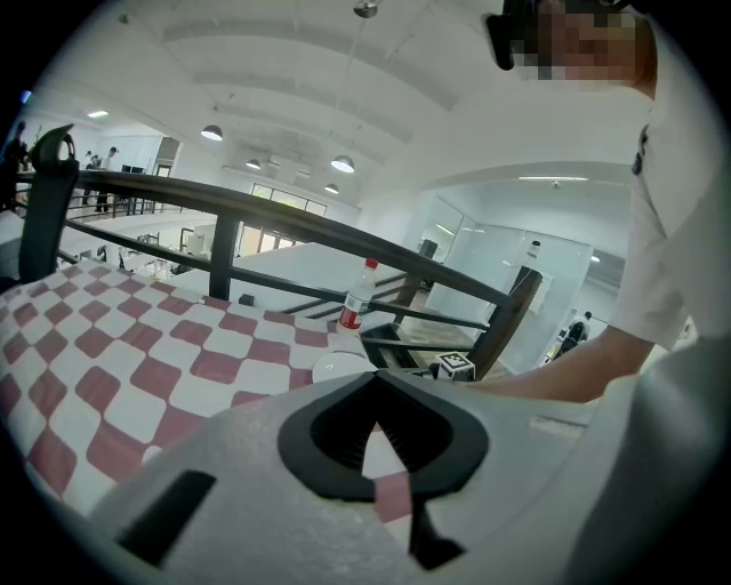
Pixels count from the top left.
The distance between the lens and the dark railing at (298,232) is 19 inches.
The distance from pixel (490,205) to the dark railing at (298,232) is 182 inches.
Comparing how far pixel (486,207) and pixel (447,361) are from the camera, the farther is pixel (486,207).
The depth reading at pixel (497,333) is 47 inches.
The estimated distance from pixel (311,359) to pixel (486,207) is 190 inches.
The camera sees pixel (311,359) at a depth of 15 inches.
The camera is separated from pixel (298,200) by 234 inches.
